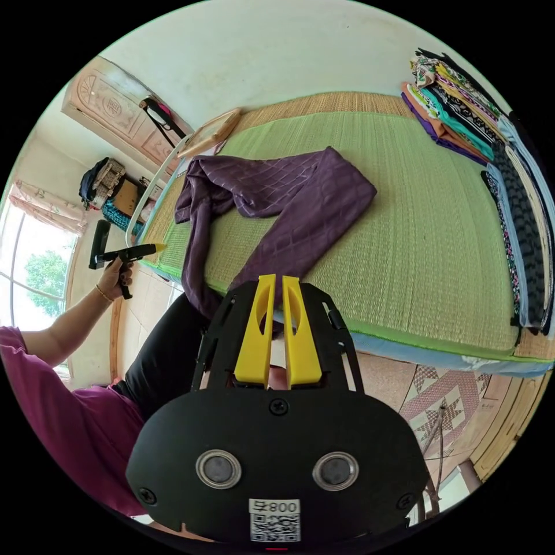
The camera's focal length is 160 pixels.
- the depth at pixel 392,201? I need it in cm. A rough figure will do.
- 27 centimeters or so.
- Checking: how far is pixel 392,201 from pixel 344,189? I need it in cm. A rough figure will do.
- Roughly 11 centimeters.
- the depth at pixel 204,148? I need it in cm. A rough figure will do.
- 63 centimeters from the camera.
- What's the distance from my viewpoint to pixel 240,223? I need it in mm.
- Roughly 408 millimeters.
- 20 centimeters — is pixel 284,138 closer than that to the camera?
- no
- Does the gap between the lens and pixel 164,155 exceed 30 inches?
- yes
